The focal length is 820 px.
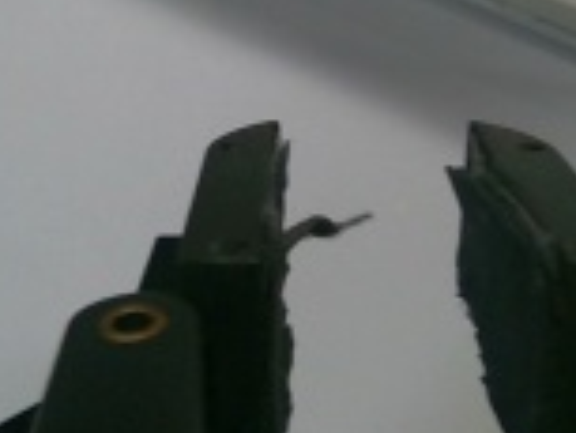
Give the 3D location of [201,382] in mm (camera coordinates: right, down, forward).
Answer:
(-7, 13, 67)

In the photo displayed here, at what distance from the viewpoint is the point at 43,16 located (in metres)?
0.25

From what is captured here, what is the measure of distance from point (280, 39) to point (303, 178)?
4.9cm

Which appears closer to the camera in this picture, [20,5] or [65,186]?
[65,186]

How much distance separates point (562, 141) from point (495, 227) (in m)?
0.13

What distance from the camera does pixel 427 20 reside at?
236 mm

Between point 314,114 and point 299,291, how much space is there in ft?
0.17

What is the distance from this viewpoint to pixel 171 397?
6.4 centimetres

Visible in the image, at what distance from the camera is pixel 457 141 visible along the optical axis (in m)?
0.21

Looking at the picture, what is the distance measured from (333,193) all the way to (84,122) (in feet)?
0.24

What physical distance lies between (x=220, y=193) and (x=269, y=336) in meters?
0.02

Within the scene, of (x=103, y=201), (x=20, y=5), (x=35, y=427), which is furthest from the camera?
(x=20, y=5)

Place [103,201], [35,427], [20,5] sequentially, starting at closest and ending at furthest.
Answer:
[35,427]
[103,201]
[20,5]

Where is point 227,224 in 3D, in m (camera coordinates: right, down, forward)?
(-0.006, 0.001, 0.083)

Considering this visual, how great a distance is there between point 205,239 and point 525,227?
0.03 metres

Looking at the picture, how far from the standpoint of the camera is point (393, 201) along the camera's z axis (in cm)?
20.7

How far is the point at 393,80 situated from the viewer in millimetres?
226

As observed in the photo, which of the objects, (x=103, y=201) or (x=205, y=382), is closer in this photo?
(x=205, y=382)

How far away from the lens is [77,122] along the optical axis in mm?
230

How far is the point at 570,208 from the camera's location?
81 mm

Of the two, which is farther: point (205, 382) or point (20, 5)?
point (20, 5)

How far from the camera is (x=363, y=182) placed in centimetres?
21.1

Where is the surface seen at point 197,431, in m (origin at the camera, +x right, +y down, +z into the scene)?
(-0.007, 0.015, 0.061)
